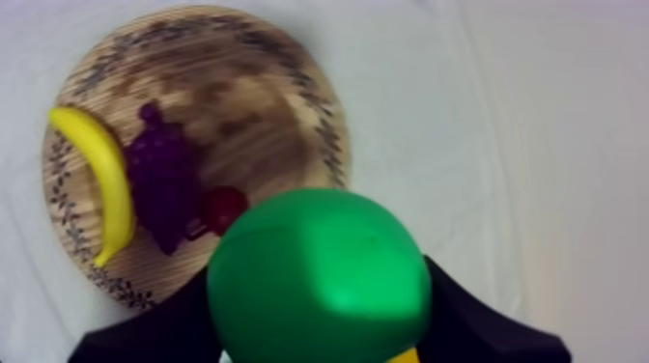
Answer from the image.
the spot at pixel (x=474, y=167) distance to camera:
474 mm.
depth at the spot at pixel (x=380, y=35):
406 mm.
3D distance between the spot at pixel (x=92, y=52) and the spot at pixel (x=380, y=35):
312 mm.
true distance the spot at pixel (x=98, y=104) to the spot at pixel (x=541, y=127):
505 mm.
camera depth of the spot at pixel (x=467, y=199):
476 mm.
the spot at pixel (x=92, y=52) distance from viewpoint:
292 mm.
